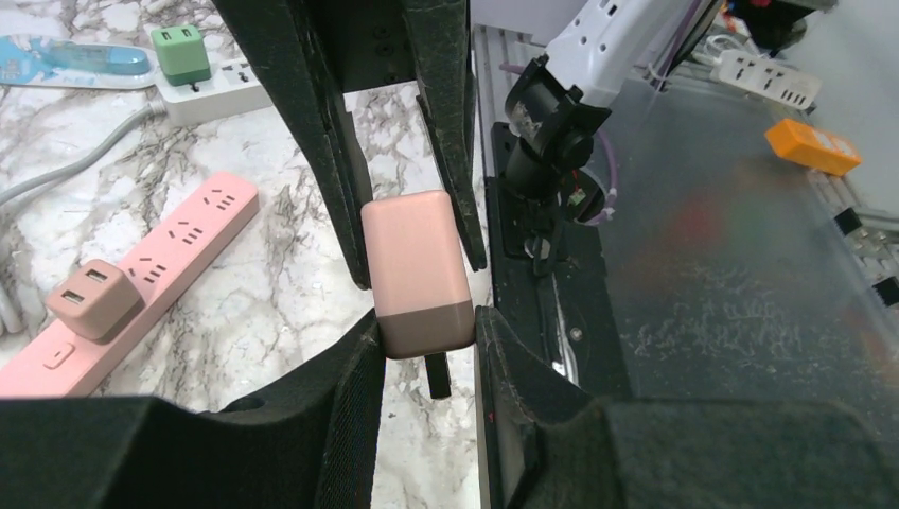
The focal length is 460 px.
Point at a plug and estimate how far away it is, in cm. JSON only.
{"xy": [94, 302], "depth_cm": 28.7}
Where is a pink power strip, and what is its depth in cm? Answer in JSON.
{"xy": [60, 368], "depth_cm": 30.2}
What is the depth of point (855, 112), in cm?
198.6
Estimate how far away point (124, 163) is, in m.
0.429
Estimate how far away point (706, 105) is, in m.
0.718
